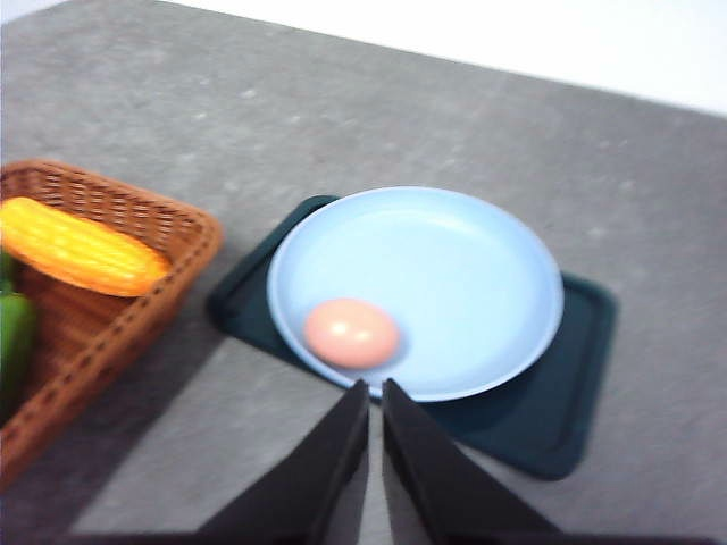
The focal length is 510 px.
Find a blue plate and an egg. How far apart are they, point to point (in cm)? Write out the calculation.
Blue plate: at (468, 283), depth ≈ 38.0 cm
Egg: at (349, 332), depth ≈ 30.4 cm
Difference across the image ≈ 8.9 cm
Depth difference = 38.0 − 30.4 = 7.6 cm
Distance = √(difference across the image² + depth difference²) = √(8.9² + 7.6²) = 11.7 cm
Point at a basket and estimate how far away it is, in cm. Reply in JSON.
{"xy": [99, 345], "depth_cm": 27.3}
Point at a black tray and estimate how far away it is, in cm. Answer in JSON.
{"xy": [531, 422], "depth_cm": 31.0}
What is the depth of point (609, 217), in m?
0.460
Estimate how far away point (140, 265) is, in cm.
33.7
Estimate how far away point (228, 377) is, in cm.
33.2
